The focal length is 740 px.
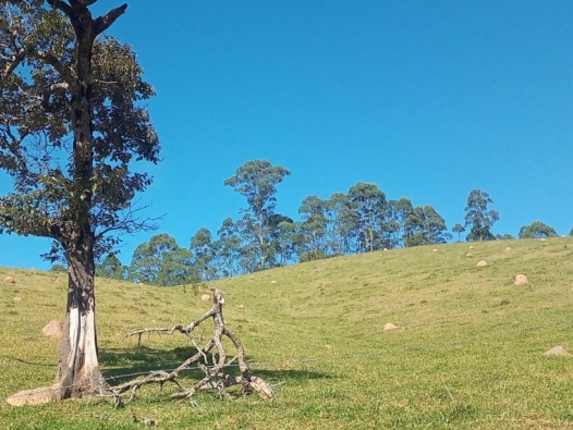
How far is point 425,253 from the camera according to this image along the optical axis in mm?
62038

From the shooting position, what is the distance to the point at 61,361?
17467mm

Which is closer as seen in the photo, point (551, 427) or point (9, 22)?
point (551, 427)

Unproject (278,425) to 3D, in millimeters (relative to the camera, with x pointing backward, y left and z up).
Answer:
(-12777, 145, -3677)

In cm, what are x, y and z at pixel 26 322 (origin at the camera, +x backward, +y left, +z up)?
(-3021, 1094, -454)

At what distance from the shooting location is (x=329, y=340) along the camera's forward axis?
107ft

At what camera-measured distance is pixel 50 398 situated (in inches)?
656

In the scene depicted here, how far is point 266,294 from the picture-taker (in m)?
54.8

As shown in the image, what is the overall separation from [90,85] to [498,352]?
1461 centimetres

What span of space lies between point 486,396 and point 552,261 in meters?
36.0

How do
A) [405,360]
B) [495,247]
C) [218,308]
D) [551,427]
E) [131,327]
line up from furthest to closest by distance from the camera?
[495,247], [131,327], [405,360], [218,308], [551,427]

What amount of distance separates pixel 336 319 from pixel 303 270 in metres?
23.6

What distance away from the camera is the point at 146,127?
68.3ft

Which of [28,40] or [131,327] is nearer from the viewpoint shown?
[28,40]

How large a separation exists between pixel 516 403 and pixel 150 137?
476 inches

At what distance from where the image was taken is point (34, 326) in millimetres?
29580

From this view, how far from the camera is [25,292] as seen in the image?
3743cm

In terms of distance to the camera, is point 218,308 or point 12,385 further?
point 12,385

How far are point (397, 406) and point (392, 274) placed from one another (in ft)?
132

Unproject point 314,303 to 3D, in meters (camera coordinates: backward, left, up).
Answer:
(-48.79, -1.78, -5.84)

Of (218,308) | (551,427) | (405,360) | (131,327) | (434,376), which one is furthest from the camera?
(131,327)

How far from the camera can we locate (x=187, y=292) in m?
48.5

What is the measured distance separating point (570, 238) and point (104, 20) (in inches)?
1903
